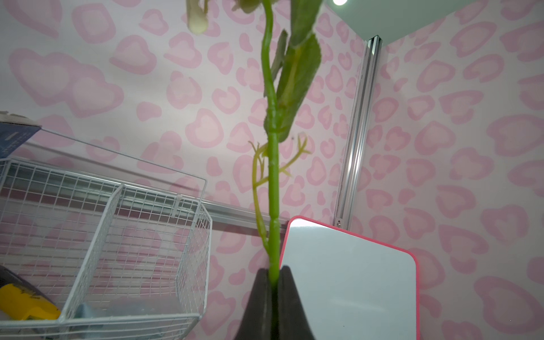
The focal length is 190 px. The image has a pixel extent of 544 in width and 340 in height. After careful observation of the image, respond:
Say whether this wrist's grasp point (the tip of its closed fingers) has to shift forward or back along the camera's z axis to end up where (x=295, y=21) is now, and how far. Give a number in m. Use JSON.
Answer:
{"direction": "back", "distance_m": 0.024}

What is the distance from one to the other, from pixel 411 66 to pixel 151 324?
715mm

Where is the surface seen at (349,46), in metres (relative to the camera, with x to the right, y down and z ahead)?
(0.243, -0.351, 0.579)

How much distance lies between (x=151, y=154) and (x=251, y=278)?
1.020ft

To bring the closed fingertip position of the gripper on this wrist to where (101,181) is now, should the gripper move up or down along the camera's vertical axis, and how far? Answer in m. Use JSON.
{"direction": "up", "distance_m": 0.036}

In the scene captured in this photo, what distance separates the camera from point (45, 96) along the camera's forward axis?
264 mm

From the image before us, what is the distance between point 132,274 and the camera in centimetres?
31.4

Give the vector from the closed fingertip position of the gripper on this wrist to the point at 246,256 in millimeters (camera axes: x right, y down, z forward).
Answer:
(-50, 124, 319)

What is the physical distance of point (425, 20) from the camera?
498 millimetres

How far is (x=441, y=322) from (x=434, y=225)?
0.534 feet

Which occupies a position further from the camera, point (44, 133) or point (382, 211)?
point (382, 211)

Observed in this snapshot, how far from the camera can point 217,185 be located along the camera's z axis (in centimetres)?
38.6

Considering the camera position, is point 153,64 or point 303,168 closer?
point 153,64

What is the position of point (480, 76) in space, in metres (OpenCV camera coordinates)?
(0.434, -0.180, 0.391)

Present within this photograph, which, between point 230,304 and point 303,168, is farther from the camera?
point 303,168

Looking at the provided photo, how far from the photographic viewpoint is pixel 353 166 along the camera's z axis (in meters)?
0.543

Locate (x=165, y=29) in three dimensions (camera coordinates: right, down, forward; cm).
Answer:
(-18.7, -23.6, 34.1)

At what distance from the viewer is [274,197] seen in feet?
0.255

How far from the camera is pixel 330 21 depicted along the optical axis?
0.540 m

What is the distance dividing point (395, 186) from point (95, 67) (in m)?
0.632

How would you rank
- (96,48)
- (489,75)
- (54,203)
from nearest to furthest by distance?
1. (54,203)
2. (96,48)
3. (489,75)

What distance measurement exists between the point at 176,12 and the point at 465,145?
61.0cm

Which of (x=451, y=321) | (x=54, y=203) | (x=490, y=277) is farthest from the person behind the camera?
(x=451, y=321)

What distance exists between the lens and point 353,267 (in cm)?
38.6

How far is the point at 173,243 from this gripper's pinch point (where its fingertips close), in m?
0.312

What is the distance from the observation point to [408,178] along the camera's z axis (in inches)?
17.81

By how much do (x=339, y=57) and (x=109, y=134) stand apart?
1.923 ft
